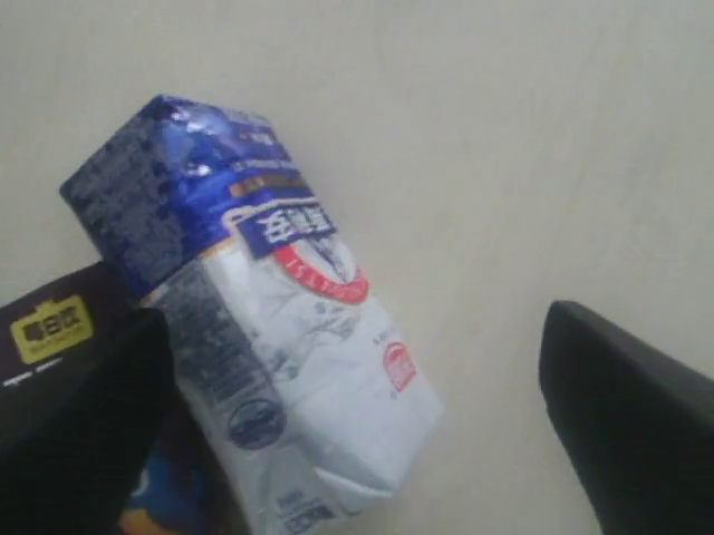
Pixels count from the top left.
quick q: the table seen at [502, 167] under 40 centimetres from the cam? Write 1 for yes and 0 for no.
1
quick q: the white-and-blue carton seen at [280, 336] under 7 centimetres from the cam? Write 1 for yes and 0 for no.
0
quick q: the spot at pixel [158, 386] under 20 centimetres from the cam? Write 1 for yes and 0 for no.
1
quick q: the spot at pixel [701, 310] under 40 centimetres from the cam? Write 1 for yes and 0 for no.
1
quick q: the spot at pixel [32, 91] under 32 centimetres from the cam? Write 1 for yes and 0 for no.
1
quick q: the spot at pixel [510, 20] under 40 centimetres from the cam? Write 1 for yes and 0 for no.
1
